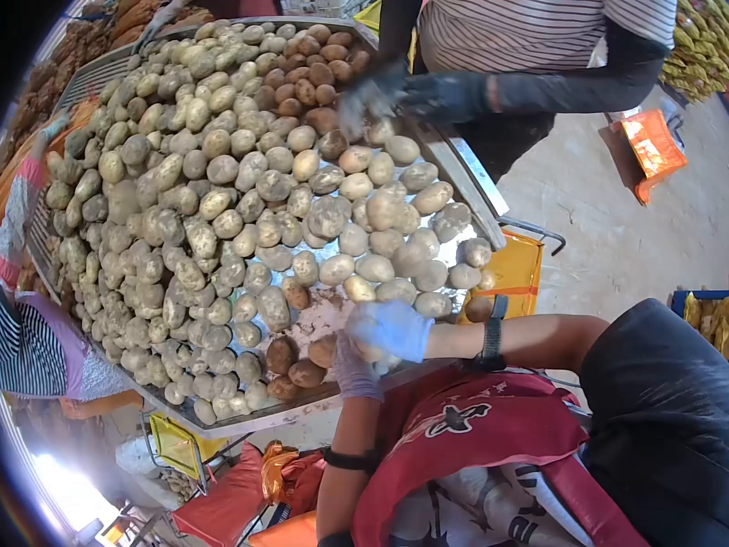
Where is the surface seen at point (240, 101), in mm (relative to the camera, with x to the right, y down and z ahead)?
(-261, -338, 444)

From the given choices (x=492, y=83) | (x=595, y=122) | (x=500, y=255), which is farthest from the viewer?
(x=595, y=122)

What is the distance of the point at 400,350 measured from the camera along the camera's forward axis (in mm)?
332

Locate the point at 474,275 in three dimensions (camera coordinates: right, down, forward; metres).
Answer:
(0.190, 0.003, 0.458)

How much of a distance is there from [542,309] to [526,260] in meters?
0.75

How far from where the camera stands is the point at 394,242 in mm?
463

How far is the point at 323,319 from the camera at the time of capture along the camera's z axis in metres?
0.52

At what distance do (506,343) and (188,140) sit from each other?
0.59 m

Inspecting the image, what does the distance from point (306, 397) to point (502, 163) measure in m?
0.68

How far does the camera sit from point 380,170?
47.1 cm

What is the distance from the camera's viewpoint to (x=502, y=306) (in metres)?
0.34

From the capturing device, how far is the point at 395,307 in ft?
1.17

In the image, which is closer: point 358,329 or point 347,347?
point 358,329

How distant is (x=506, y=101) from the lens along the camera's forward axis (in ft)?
1.03

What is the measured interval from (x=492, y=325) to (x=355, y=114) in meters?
0.34

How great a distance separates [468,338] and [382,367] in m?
0.14

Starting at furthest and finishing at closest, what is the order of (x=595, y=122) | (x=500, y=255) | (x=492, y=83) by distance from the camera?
(x=595, y=122) > (x=500, y=255) > (x=492, y=83)

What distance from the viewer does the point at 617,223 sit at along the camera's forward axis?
4.031 ft

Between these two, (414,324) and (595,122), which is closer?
(414,324)

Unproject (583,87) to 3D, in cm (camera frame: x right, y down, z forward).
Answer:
(27.5, -25.0, 22.0)

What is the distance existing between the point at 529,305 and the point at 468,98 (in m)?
0.44

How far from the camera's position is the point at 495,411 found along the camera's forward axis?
0.22 m
